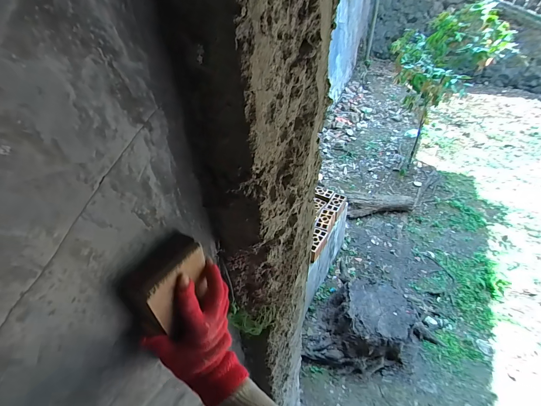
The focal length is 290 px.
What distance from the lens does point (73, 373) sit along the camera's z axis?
11.75 inches

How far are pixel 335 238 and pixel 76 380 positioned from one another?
2573 millimetres

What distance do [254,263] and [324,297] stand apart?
226.7 centimetres

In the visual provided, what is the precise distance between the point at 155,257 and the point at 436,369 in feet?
8.946

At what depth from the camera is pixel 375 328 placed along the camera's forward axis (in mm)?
2165

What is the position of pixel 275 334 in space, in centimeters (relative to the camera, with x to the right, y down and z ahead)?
(1.1, 30.6, 66.8)

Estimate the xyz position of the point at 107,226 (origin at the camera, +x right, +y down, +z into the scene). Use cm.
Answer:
(-16.0, 2.3, 28.2)

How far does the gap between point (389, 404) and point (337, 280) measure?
101.1cm

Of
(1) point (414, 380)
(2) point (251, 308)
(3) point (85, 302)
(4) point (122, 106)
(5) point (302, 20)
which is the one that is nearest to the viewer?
(4) point (122, 106)

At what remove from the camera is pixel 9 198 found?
0.673 ft

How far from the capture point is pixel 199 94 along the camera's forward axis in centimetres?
30.4

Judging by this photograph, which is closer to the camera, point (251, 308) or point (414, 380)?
point (251, 308)

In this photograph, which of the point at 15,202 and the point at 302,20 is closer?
the point at 15,202

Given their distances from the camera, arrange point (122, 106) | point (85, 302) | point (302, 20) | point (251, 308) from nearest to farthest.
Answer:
1. point (122, 106)
2. point (85, 302)
3. point (302, 20)
4. point (251, 308)

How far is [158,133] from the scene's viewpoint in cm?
30.0

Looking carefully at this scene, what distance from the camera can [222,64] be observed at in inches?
10.55

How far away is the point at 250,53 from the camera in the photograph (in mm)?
260

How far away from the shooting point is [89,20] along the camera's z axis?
21.7cm

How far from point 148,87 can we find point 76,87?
0.065 metres

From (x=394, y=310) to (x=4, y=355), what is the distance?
243.8 centimetres

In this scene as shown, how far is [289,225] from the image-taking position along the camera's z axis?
1.549ft

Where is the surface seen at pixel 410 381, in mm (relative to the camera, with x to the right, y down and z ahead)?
(1073, 1368, 2206)
